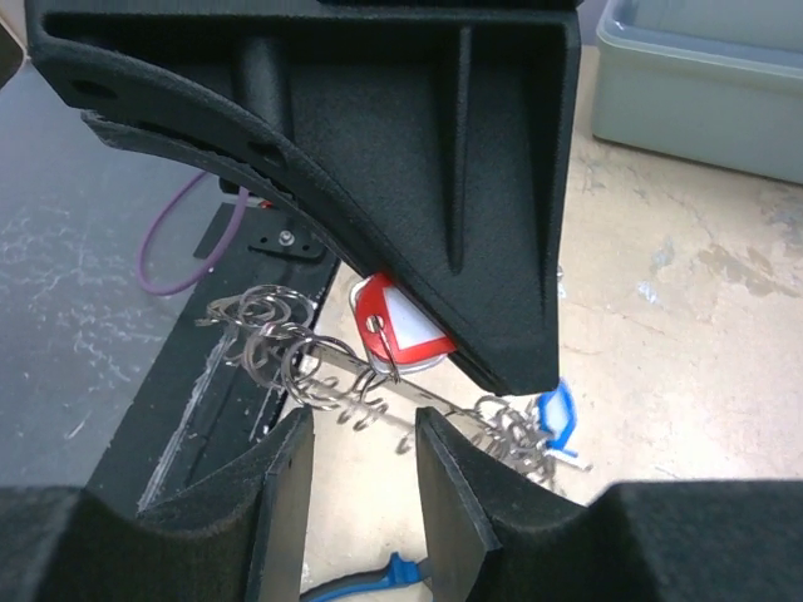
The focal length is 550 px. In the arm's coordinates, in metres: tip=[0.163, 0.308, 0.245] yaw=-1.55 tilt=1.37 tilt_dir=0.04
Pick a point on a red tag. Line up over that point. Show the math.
Red tag: at (399, 332)
Going straight down, the gripper lands at: (364, 404)
Error right in the picture ≈ 0.011 m
Error up in the picture ≈ 0.003 m
Picture right, in the arm's axes = (cos(yaw), sin(yaw)) = (cos(-1.55), sin(-1.55)) = (0.021, -1.000)
Picture up, in the arm's axes = (-sin(yaw), cos(yaw)) = (1.000, 0.021)
Move = error right · picture right + error up · picture up = 0.011 · (0.021, -1.000) + 0.003 · (1.000, 0.021) = (0.003, -0.011) m
Target = tip + move = (0.163, 0.308) + (0.003, -0.011) = (0.166, 0.297) m
Distance to move = √(0.003² + (-0.011)²) = 0.011 m
Lined up already (within 0.02 m)? 0.011 < 0.02, so yes
